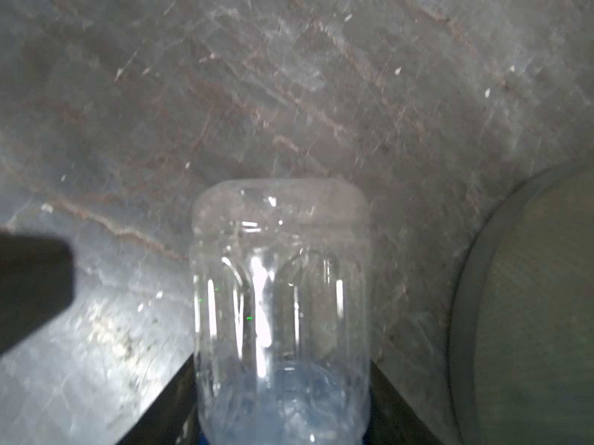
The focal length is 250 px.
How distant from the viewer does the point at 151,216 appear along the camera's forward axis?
0.381 feet

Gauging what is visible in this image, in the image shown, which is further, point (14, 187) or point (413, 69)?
point (413, 69)

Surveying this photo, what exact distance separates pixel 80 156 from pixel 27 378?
0.314ft

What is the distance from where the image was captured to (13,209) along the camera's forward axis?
0.105 m

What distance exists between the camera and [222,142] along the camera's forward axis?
125 mm

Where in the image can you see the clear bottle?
(280, 293)

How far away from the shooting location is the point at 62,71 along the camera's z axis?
11.3cm

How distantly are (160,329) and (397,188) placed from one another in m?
0.139

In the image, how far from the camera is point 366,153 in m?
0.140

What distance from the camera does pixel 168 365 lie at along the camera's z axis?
4.48 inches

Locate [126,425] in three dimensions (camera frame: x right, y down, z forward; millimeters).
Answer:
(-78, 87, 109)

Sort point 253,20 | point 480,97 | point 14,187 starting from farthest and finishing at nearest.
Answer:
point 480,97, point 253,20, point 14,187

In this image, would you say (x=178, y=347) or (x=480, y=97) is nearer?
(x=178, y=347)

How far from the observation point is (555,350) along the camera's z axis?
99 mm

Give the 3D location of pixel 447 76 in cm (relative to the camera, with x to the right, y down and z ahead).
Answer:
(8.8, -8.0, 15.2)

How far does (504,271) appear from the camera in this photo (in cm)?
12.4

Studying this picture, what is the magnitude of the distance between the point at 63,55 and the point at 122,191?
0.224 ft

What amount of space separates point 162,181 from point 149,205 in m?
0.013
